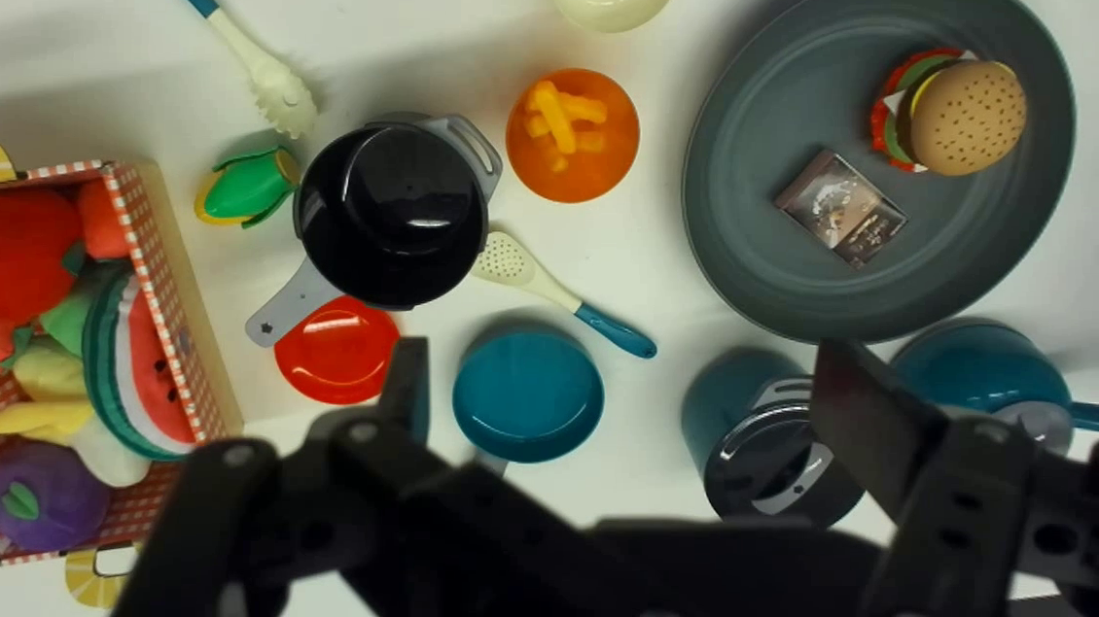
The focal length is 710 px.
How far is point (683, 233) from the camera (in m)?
0.52
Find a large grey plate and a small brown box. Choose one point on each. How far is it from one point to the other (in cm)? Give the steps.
Large grey plate: at (755, 161), depth ≈ 49.2 cm
Small brown box: at (840, 208), depth ≈ 48.4 cm
Gap in the image plane ≈ 6.4 cm
Depth gap = 49.2 − 48.4 = 0.8 cm
Distance = √(gap in the image plane² + depth gap²) = √(6.4² + 0.8²) = 6.4 cm
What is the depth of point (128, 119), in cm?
48.9
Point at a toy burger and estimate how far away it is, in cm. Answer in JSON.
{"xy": [968, 116], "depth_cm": 41.4}
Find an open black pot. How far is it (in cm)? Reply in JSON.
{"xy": [390, 214], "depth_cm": 50.5}
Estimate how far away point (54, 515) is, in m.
0.47
